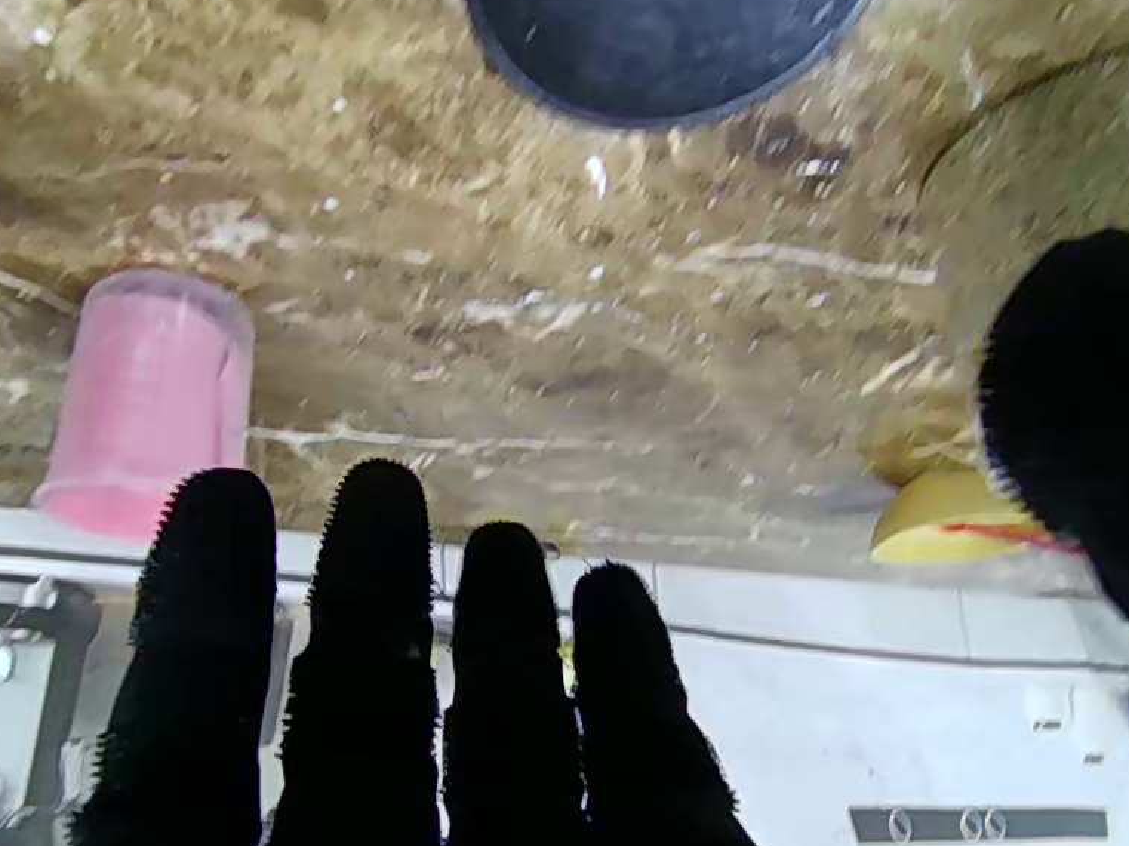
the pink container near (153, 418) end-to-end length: 88 mm
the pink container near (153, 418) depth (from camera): 250 mm
